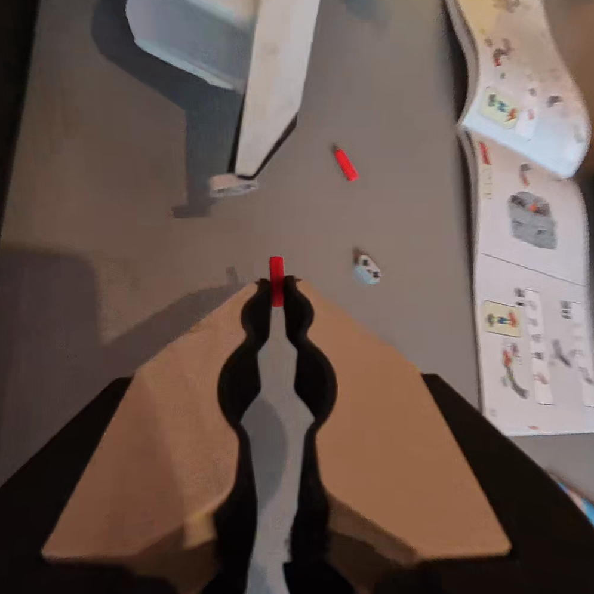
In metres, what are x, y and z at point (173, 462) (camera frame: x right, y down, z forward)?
(-0.020, 0.027, 0.075)

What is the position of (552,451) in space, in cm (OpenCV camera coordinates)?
(15.3, 9.4, 28.7)

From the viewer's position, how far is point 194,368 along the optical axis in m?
0.096

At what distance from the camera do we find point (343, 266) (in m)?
0.228

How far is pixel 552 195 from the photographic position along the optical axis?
0.336 metres

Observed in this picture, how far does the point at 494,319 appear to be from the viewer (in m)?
0.281

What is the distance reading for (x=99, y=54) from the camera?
18.4 cm

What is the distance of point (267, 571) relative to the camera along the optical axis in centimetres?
17.1

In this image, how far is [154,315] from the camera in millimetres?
171

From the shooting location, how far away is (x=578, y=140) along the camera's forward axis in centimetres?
35.8

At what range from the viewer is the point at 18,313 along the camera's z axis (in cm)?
14.6

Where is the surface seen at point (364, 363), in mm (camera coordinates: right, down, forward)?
(14, 14, 98)
